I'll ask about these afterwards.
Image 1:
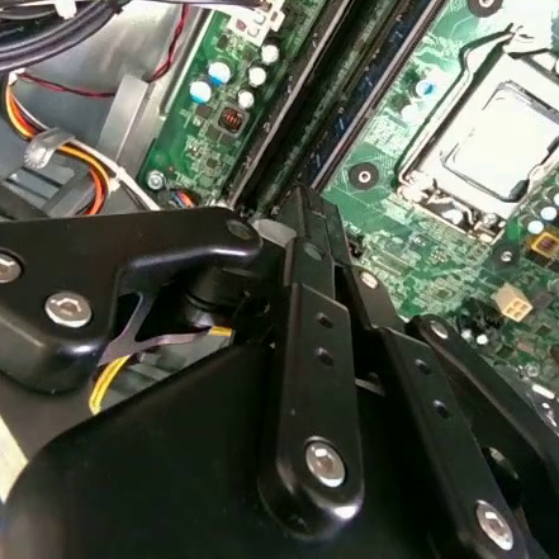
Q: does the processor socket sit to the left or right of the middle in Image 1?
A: Right
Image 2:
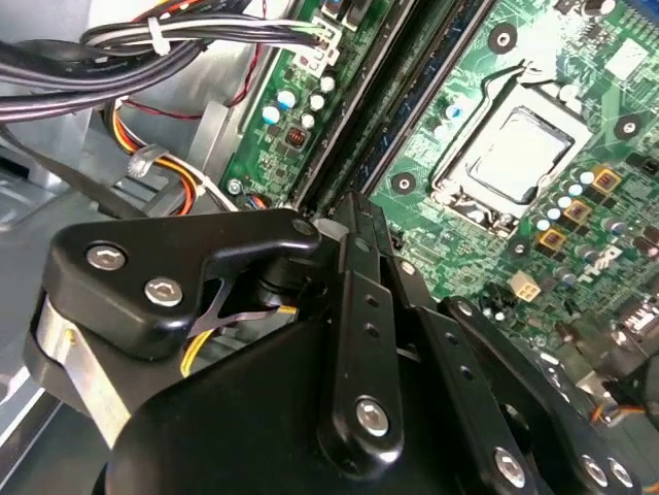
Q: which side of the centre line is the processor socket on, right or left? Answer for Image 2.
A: Right
